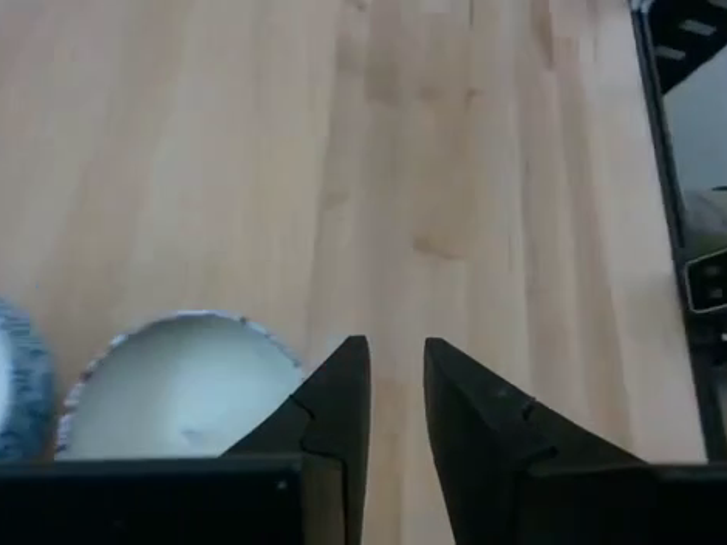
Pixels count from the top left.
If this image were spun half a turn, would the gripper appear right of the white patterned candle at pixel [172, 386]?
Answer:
No
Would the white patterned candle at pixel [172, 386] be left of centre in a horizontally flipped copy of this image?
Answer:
No
